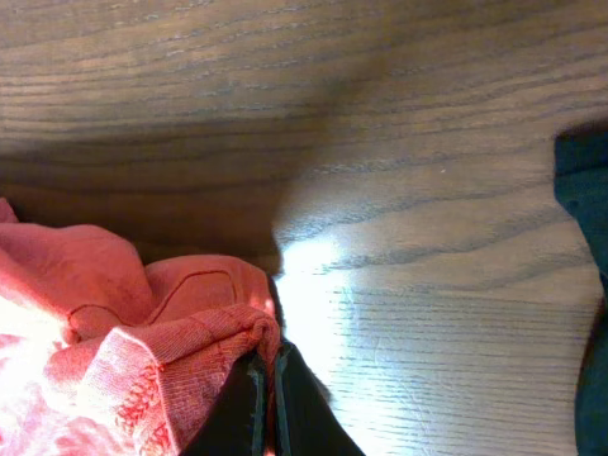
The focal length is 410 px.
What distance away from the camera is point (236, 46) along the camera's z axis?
0.188m

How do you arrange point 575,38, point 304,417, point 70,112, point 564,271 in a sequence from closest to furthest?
point 304,417, point 575,38, point 564,271, point 70,112

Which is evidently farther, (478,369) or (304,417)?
(478,369)

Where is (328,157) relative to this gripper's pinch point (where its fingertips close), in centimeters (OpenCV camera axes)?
(2.0, -6.8, 10.1)

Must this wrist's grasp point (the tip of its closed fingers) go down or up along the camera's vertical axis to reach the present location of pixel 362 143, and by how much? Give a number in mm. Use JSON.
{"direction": "up", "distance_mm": 73}

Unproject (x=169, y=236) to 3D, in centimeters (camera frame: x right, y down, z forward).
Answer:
(-7.6, 0.5, 22.6)

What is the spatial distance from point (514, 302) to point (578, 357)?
0.040 meters

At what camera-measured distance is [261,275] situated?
8.50 inches

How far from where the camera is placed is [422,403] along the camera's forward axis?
22.9 centimetres

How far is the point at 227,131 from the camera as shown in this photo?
0.201 meters

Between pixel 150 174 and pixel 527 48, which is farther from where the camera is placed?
pixel 150 174

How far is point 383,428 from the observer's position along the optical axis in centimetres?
23.9

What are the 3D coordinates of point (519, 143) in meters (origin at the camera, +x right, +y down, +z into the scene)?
(0.089, -0.035, 0.179)

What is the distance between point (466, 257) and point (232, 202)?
0.117 m

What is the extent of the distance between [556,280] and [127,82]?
8.90 inches

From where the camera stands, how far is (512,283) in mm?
199

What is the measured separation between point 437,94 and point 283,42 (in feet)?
0.233

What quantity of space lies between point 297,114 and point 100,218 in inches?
5.17

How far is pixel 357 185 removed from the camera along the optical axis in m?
0.198

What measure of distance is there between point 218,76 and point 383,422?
207 millimetres

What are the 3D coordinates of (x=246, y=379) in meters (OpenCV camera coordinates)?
(-0.011, 0.027, 0.074)

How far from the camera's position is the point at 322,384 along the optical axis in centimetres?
23.8

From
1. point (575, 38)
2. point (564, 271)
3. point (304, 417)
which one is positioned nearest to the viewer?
point (304, 417)

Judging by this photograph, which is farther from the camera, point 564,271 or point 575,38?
point 564,271

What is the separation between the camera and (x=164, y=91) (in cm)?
20.1

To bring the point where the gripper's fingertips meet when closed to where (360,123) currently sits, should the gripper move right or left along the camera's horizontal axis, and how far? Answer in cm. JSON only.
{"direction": "right", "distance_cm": 3.4}

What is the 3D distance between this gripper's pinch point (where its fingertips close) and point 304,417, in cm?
3.4
